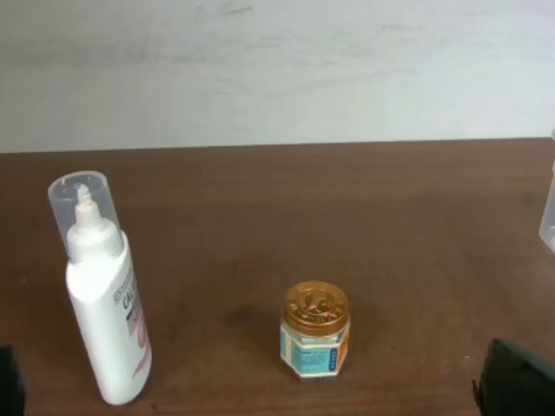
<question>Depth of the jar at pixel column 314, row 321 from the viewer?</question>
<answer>279 mm</answer>
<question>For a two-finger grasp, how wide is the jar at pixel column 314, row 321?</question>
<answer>41 mm</answer>
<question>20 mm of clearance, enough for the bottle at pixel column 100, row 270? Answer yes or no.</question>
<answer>no</answer>
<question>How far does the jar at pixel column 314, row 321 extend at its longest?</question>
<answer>59 mm</answer>
